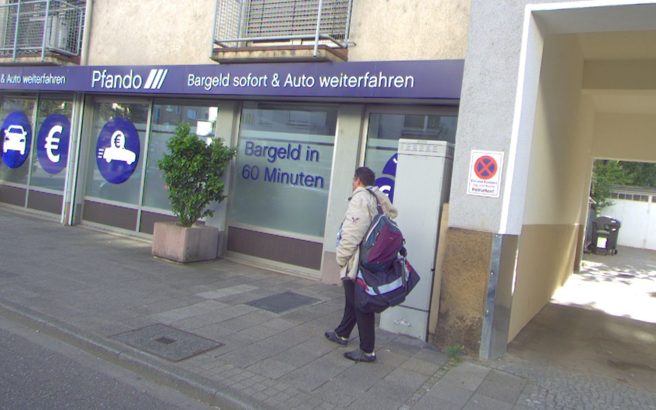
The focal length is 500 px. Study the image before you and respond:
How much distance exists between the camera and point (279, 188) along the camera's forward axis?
7647 millimetres

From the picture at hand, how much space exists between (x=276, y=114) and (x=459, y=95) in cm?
446

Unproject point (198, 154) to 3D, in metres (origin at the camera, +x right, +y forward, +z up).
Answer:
(-1.88, 7.45, 0.71)

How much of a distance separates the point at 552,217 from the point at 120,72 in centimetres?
728

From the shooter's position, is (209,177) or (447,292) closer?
(447,292)

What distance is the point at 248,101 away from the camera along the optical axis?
7.81 metres

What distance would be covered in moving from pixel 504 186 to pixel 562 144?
11.5 feet

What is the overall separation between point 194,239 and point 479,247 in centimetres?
432

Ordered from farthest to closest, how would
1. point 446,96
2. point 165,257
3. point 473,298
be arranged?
point 165,257 → point 446,96 → point 473,298

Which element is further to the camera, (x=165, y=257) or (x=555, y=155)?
(x=165, y=257)

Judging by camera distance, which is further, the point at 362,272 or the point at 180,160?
the point at 180,160

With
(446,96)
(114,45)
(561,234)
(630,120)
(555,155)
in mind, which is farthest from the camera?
(630,120)

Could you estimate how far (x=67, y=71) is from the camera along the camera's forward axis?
938 cm

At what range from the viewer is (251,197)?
8.30m

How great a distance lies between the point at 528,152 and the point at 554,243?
12.0 ft

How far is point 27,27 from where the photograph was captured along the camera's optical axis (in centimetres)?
999

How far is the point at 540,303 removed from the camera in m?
7.02

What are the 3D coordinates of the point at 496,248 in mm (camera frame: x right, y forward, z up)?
(1510, 4445, -374)

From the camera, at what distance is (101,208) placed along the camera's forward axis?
9.64m

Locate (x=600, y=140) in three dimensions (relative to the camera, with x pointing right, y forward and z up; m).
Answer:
(7.28, 13.11, 1.65)

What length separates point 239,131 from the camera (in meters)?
8.02

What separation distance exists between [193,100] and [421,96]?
4.16 meters

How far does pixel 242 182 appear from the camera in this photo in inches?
322
